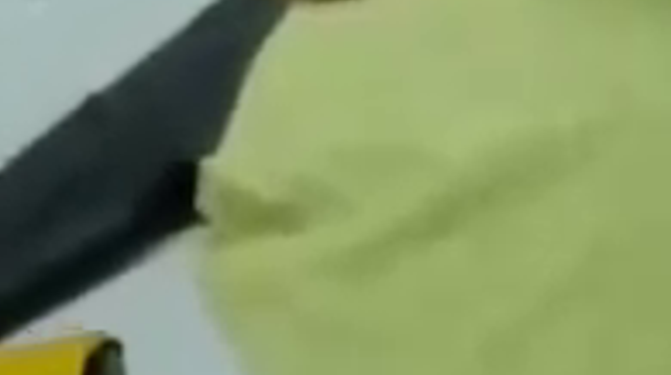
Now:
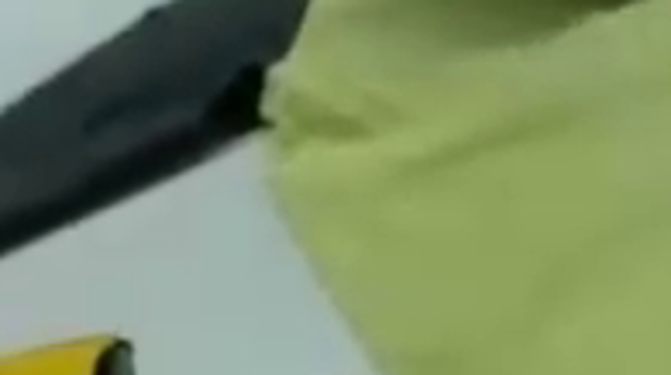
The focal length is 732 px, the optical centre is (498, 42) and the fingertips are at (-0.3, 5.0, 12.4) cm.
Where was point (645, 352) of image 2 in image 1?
out of view
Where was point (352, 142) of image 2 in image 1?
[287, 232]
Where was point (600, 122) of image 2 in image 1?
[541, 188]
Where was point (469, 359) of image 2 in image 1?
out of view
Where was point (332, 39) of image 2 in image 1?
[265, 123]
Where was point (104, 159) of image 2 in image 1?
[43, 264]
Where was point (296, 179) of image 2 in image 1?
[230, 275]
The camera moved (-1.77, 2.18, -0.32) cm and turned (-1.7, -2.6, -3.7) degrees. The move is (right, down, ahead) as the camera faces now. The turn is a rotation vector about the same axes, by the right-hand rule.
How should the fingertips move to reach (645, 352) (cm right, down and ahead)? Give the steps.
Same point in image 1: out of view, so can't triangulate
Depth by eye ≈ 21.1 cm
Right of the camera ≈ 4.6 cm
Down from the camera ≈ 9.7 cm
From the fingertips = (right, down, depth) - fingertips = (4.6, 9.7, 21.1) - (-0.3, 5.0, 12.4) = (4.9, 4.7, 8.7) cm
Between the fingers? no
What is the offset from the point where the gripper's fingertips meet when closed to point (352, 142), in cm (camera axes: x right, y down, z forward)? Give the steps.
Same point in image 1: (287, 232)
Lens distortion: too large to triangulate
Depth by eye ≈ 28.5 cm
Right of the camera ≈ -5.8 cm
Down from the camera ≈ 4.0 cm
From the fingertips = (right, down, depth) - fingertips = (-5.8, 4.0, 28.5) - (-0.3, 5.0, 12.4) = (-5.5, -1.0, 16.1) cm
Between the fingers? no
